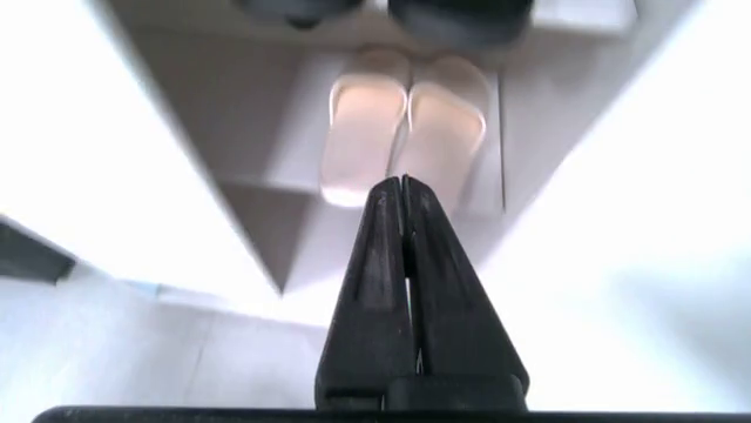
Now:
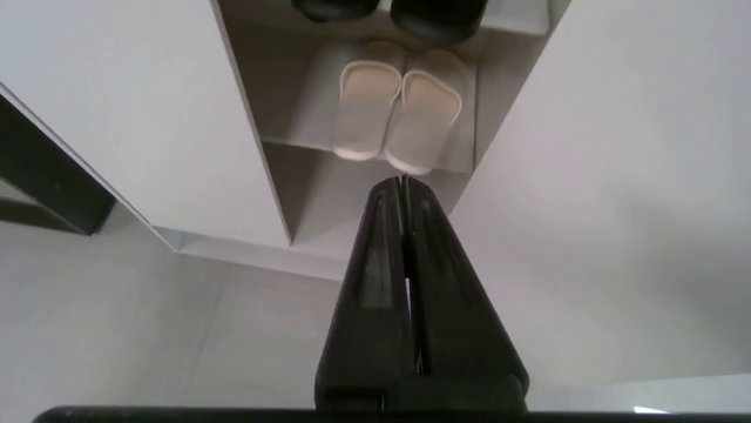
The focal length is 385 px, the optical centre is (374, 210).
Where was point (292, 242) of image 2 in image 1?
[282, 292]
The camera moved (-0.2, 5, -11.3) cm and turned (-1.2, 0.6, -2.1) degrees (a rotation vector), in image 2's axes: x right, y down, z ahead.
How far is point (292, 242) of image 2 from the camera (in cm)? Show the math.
Same point in image 1: (282, 292)
Lens distortion: small
Without the rotation = (282, 292) rotated by (1.2, -0.6, 2.1) degrees = (275, 280)
Parallax in y = 280 - 242 = 38 px
Pixels from centre = 280 - 210 = 70 px
Depth = (focal length * move down - pixels from centre * move ahead) / parallax = (385 * 5 - 70 * (-11.3)) / 38 = (1925 - (-791)) / 38 = 2716 / 38 = 71.5 cm
